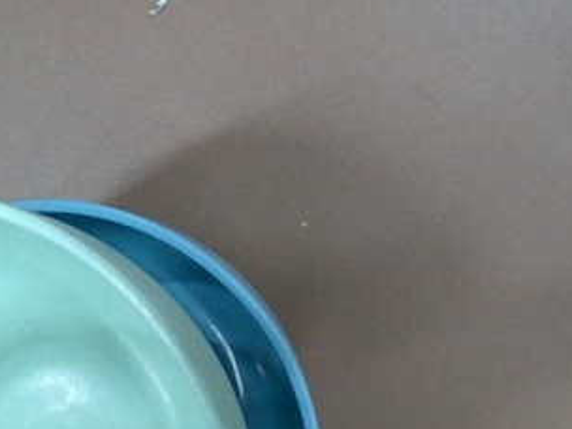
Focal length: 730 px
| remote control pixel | not in this picture |
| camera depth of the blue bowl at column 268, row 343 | 206 millimeters |
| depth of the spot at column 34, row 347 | 193 millimeters |
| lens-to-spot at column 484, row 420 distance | 216 millimeters |
